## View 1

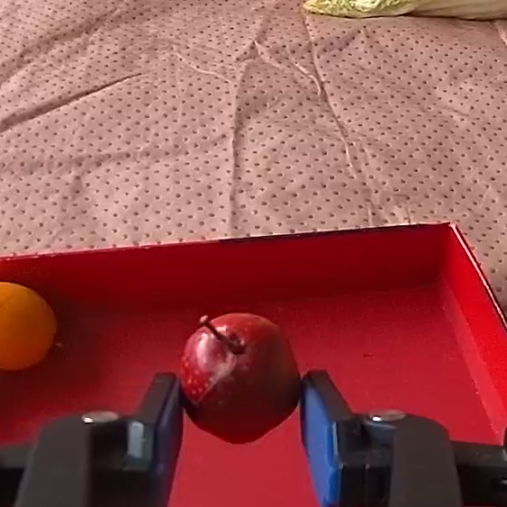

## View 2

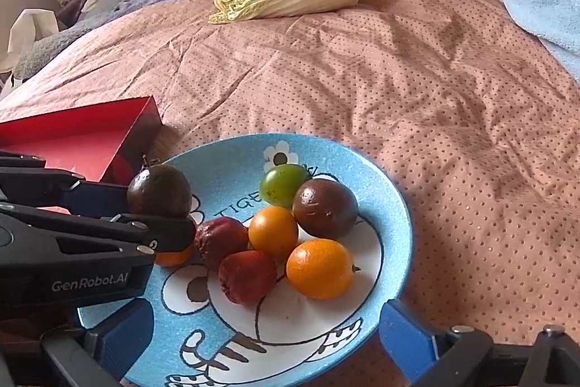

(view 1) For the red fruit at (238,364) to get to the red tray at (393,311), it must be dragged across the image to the right.
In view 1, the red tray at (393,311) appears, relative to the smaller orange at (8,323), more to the right.
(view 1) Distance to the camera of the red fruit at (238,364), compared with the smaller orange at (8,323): closer.
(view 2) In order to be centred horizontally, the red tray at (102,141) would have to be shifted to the right.
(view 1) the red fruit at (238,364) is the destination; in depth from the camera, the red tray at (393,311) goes closer
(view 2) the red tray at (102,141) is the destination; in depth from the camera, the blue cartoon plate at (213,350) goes farther
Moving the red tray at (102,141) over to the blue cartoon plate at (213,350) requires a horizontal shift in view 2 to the right.
